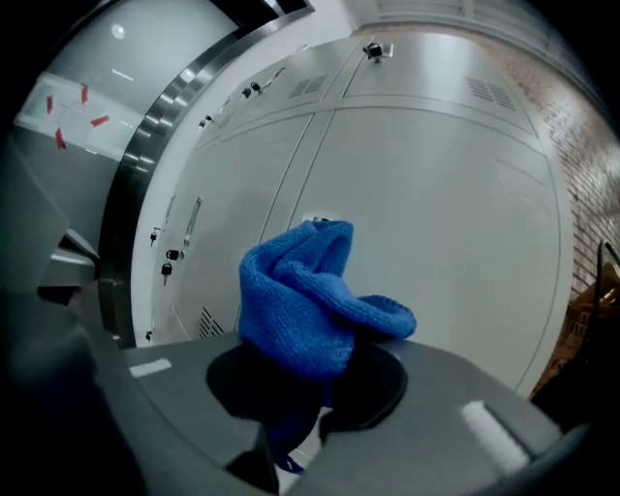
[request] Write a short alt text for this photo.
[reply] A gripper holds a crumpled blue cloth in front of pale metal lockers with keys in their locks.
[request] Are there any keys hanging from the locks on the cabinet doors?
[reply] Yes, several of the locks have keys in them.
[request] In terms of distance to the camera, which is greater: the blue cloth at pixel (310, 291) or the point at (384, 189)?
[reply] the point at (384, 189)
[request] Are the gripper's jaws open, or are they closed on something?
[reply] Closed on something
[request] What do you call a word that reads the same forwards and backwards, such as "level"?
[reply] A word that reads the same in both directions is called a palindrome.
